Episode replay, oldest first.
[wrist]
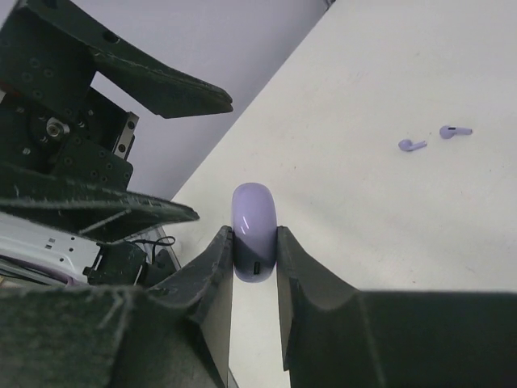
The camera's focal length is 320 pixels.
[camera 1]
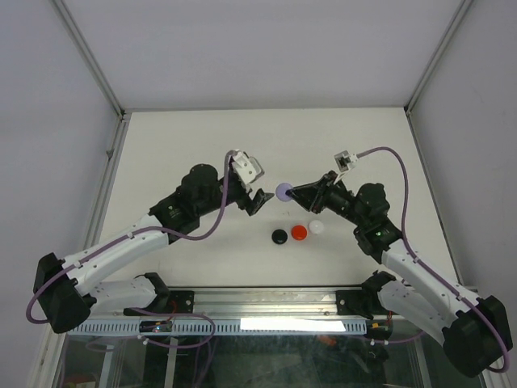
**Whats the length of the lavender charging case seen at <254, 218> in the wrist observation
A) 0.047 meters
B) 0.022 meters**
A)

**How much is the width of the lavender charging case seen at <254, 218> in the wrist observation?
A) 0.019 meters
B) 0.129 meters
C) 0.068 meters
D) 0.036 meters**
A)

